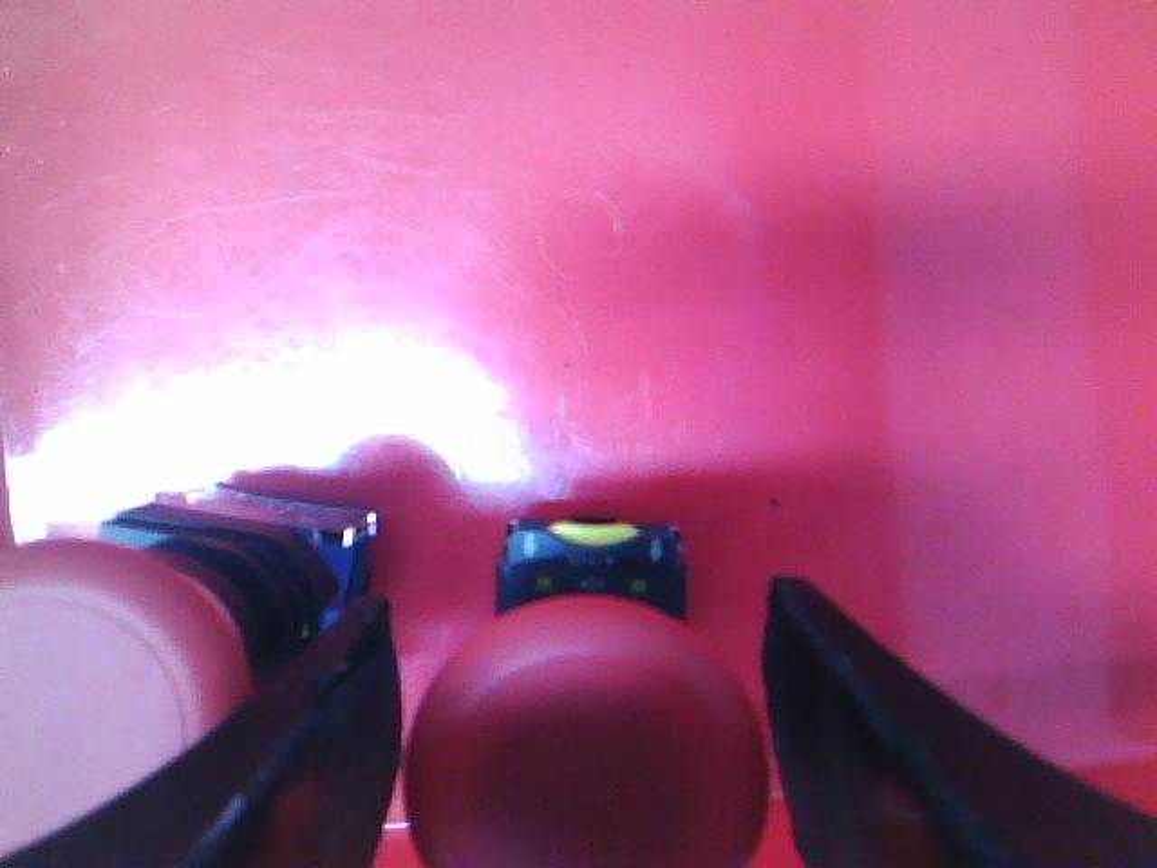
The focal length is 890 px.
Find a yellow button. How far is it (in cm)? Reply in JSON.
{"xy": [575, 532], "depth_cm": 14.3}
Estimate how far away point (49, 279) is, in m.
0.17
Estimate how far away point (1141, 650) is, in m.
0.17
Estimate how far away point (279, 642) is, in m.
0.12
